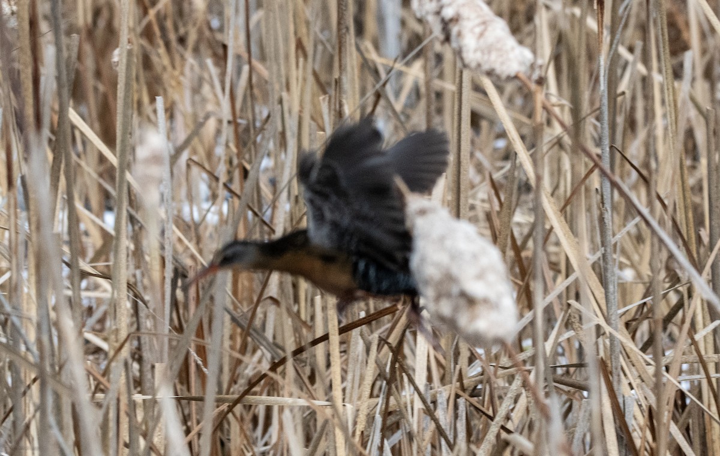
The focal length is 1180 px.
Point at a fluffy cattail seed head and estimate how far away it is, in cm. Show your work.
Pixel: (460, 275)
Edges: (410, 195), (501, 341)
Size in the image = √((501 - 410)² + (341 - 195)²) = 172 px
Real size ≈ 12.3 cm
Distance from the camera = focal length × real size / size in the image = 1180 × 12.3 / 172 = 84.4 cm
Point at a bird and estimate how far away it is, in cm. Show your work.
Pixel: (351, 215)
Edges: (194, 279), (440, 132)
Size in the image = √((440 - 194)² + (279 - 132)²) = 287 px
Real size ≈ 24.6 cm
Distance from the camera = focal length × real size / size in the image = 1180 × 24.6 / 287 = 101.1 cm
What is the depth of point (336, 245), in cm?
103.0
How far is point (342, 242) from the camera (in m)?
1.02
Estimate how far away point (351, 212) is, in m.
0.97
